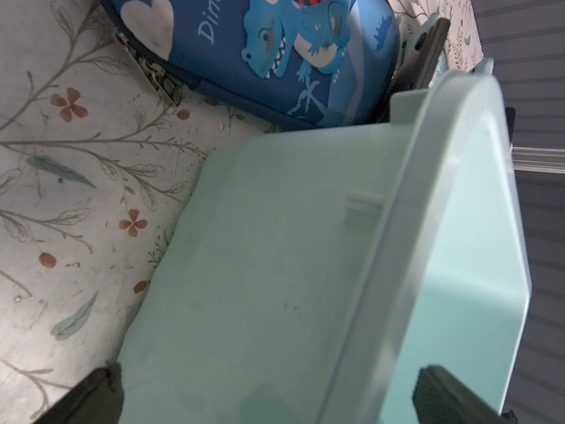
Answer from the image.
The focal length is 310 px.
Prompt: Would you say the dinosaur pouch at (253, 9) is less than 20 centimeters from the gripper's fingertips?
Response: Yes.

